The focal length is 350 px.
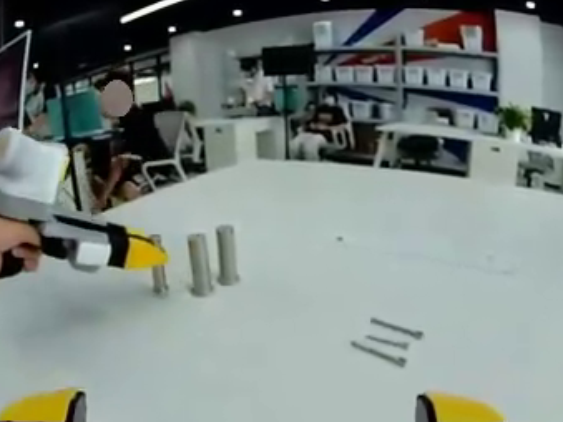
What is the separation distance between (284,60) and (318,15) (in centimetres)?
212.0

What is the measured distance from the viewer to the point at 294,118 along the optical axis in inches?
187.73

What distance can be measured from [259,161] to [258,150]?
3.056 metres

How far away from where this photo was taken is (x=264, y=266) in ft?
1.398

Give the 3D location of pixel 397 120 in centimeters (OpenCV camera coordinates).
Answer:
(181.3, -140.4, 511.4)

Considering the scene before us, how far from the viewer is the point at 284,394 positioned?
0.745 feet

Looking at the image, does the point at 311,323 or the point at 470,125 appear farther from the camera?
the point at 470,125

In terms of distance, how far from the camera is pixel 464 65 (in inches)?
177.01

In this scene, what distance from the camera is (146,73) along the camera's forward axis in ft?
18.224

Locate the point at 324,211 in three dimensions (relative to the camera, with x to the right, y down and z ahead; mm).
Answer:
(78, 1, 632)

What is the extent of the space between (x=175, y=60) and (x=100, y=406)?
6.340 meters

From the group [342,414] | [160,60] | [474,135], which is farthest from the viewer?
[160,60]

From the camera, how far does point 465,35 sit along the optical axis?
14.212ft

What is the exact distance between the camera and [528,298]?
1.085 feet

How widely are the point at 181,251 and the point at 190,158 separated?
139.94 inches

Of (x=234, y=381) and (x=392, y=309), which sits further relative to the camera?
(x=392, y=309)

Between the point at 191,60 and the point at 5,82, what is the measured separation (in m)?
5.719

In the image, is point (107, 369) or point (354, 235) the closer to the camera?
point (107, 369)

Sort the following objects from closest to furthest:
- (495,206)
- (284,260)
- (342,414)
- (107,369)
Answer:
(342,414) < (107,369) < (284,260) < (495,206)

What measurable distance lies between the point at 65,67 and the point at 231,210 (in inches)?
62.15

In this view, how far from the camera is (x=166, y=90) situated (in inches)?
226.01

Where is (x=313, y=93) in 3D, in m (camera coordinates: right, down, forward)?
(0.560, -1.949, 5.635)

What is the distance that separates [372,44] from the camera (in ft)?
16.909
